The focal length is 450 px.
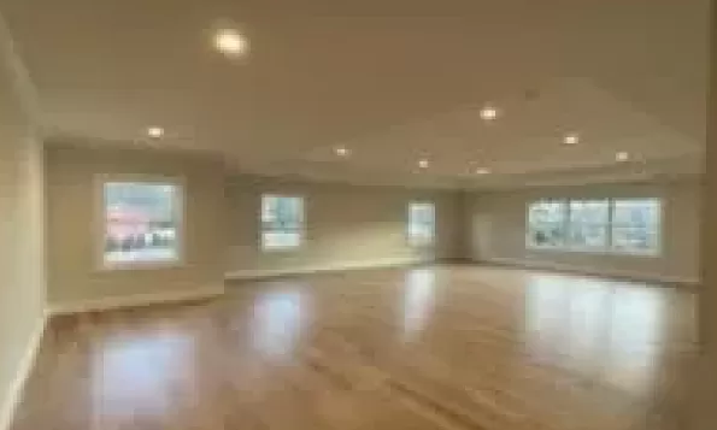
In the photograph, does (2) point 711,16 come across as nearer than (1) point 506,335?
Yes

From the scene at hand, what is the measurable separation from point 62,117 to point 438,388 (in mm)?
4936

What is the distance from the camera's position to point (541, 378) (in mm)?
3721

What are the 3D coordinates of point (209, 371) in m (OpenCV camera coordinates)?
(-1.29, 1.36, 3.95)

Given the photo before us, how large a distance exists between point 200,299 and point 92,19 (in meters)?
5.37

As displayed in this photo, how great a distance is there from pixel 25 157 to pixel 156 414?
2765mm

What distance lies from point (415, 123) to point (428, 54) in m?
2.39

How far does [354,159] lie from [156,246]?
3.92 metres

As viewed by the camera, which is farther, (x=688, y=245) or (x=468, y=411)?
(x=688, y=245)

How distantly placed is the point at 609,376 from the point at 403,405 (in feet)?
6.28

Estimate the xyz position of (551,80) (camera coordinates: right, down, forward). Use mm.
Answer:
(1566, -1092, 3661)

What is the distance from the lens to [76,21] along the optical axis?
2734 mm

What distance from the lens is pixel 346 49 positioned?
3.09m

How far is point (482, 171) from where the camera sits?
425 inches

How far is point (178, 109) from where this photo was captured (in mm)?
4752

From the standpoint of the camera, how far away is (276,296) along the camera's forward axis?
302 inches

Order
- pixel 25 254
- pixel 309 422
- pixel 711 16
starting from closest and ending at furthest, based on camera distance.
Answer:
pixel 711 16 → pixel 309 422 → pixel 25 254

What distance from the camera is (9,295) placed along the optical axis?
128 inches

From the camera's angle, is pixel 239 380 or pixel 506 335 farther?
pixel 506 335

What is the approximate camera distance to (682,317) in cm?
605

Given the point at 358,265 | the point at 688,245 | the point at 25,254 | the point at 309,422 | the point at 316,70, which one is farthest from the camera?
the point at 358,265

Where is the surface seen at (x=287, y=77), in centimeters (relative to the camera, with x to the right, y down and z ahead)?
(-57, -110, 372)

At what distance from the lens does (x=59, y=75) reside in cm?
373
